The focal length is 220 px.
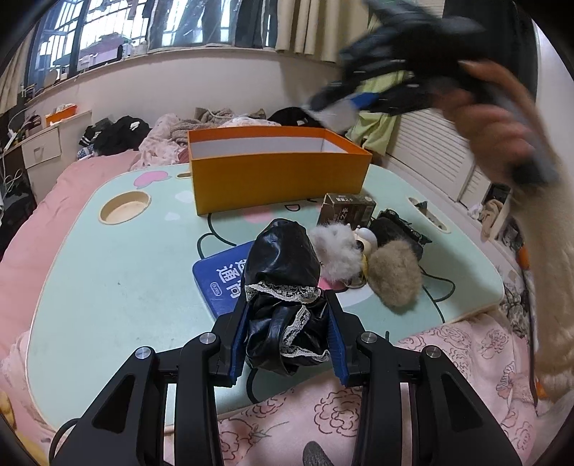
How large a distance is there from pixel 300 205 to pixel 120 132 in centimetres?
133.3

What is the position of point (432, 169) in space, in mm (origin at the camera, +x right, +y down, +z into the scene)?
(723, -390, 881)

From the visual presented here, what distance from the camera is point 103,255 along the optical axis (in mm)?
174

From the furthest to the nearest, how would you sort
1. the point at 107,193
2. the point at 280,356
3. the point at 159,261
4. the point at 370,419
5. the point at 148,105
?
the point at 148,105 > the point at 107,193 > the point at 159,261 > the point at 280,356 > the point at 370,419

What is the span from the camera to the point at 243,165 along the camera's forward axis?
0.229m

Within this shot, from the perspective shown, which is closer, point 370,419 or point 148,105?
point 370,419

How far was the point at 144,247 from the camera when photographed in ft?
0.633

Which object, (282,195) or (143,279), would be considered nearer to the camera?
(143,279)

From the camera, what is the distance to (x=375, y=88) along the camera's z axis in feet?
2.848

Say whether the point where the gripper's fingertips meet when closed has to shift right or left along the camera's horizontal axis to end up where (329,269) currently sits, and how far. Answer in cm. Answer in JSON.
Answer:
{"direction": "right", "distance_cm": 3.6}

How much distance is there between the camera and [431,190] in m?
0.917

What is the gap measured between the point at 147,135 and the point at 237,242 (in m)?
1.165

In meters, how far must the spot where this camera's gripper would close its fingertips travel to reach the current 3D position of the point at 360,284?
0.096

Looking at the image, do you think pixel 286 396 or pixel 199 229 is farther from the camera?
pixel 199 229

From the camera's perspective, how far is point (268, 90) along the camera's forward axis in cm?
114.2

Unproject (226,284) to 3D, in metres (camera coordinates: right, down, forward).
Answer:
(-0.043, 0.026, 0.151)

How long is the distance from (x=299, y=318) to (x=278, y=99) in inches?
58.14

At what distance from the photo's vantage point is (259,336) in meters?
0.094

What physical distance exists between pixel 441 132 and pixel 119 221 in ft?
3.975

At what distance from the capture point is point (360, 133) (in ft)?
3.362

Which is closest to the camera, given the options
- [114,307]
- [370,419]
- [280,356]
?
[370,419]

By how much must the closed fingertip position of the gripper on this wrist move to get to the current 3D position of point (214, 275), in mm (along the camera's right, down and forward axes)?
(-53, -14, 23)

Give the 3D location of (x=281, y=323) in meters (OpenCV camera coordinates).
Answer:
(-0.003, 0.034, 0.093)

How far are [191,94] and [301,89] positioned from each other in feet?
2.316

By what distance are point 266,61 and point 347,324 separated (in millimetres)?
1507

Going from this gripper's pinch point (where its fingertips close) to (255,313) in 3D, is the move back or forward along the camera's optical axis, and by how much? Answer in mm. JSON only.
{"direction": "back", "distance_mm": 28}

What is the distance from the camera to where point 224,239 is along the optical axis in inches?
8.67
